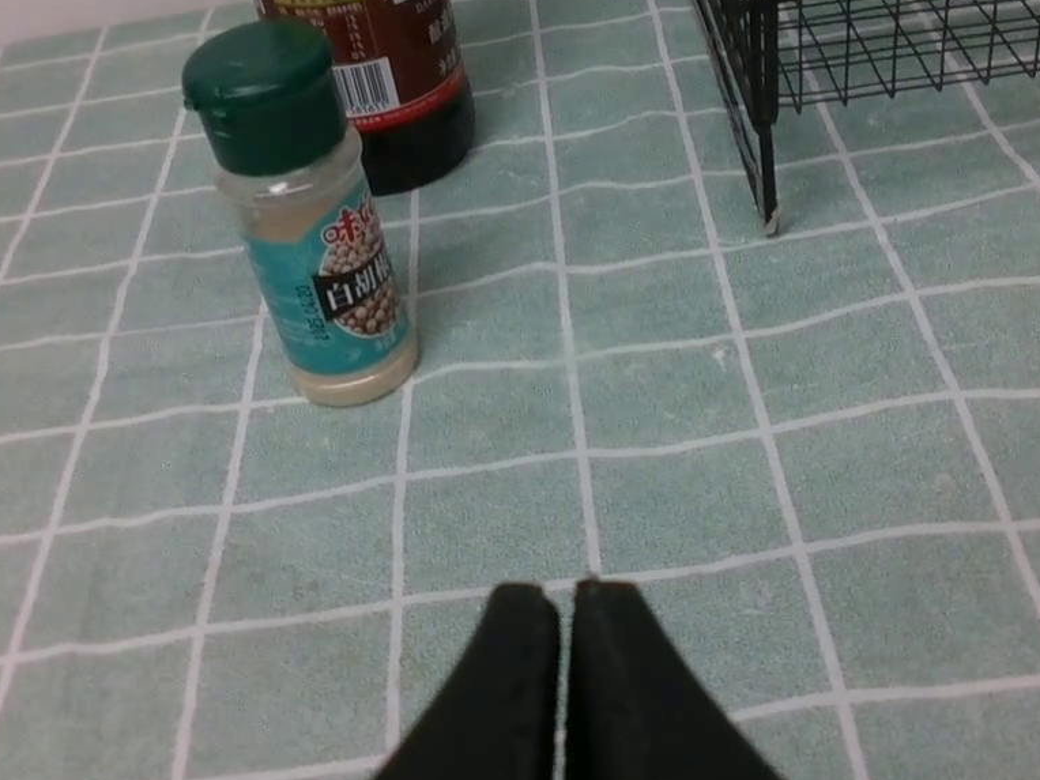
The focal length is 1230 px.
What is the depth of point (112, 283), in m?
0.411
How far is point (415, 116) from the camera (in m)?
0.409
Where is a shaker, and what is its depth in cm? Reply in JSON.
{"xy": [313, 229], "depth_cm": 30.9}
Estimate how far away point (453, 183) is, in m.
0.425
